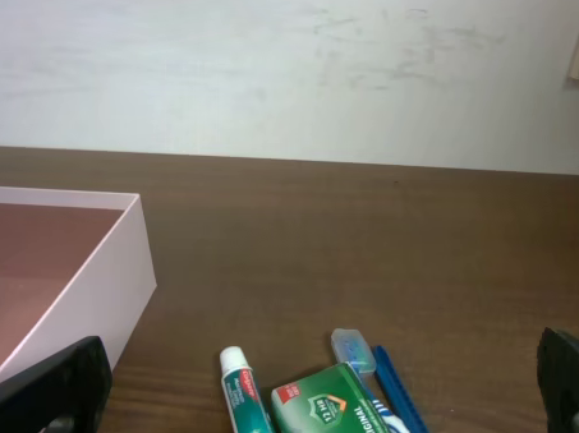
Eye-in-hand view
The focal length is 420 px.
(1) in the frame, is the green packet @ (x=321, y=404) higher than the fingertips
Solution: No
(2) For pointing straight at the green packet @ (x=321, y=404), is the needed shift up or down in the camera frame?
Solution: Down
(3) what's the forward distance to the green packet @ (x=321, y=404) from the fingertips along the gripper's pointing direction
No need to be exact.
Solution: Approx. 100 millimeters
